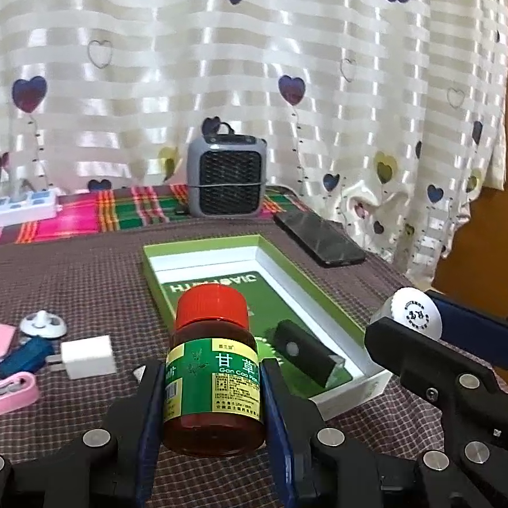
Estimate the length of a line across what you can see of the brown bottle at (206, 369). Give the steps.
True size: about 2.6 cm
Edge pixels: (165, 369), (258, 369)
Apparent size = 258 - 165 = 93 px
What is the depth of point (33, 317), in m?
0.296
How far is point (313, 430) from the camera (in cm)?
7.7
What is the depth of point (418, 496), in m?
0.054
